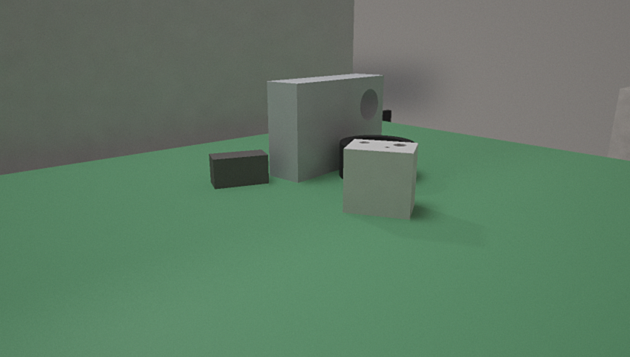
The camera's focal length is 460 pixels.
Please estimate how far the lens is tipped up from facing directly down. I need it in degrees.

73

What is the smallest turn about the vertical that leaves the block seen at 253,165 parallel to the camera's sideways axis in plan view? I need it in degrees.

21

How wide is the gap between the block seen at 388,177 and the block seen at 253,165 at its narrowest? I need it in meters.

0.12

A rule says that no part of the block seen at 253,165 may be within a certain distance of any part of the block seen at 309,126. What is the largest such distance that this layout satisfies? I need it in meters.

0.01

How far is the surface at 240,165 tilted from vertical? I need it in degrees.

0

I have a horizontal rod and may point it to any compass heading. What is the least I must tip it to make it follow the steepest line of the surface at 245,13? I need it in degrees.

90

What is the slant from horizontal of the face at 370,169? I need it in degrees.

90

